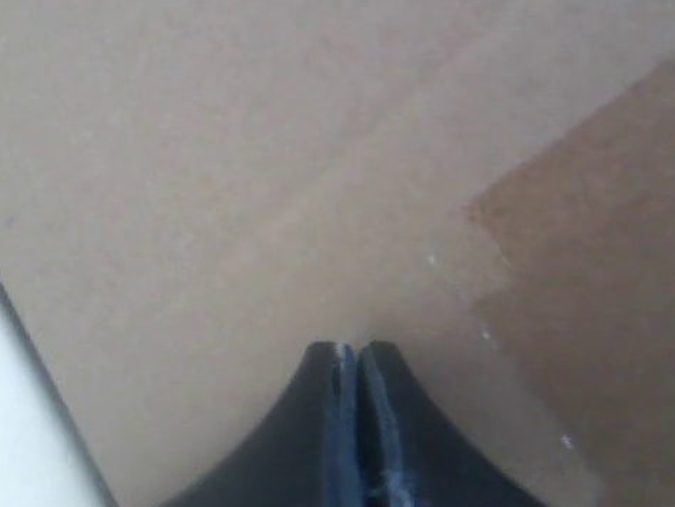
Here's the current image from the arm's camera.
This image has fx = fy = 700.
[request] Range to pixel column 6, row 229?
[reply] Approximately 18.7 centimetres.
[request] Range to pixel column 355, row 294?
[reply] Approximately 14.7 centimetres.
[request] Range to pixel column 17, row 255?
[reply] Approximately 18.6 centimetres.
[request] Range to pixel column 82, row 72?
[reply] Approximately 17.2 centimetres.
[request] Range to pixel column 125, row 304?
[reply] Approximately 17.3 centimetres.
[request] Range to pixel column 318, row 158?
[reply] Approximately 14.8 centimetres.
